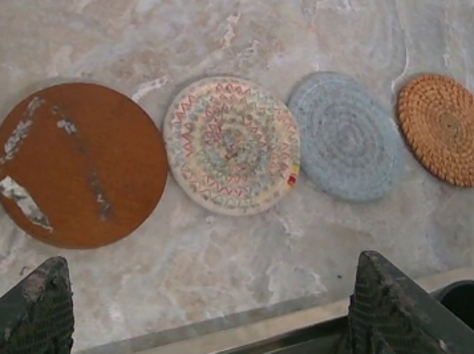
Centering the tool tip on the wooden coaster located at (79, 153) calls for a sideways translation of 8 centimetres left.
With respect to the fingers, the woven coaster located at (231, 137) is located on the right.
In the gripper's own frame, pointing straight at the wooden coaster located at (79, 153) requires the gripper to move down.
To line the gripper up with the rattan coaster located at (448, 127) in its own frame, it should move 21 centimetres right and 16 centimetres down.
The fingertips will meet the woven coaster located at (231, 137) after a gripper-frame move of 2 centimetres right, 12 centimetres down and 25 centimetres forward.
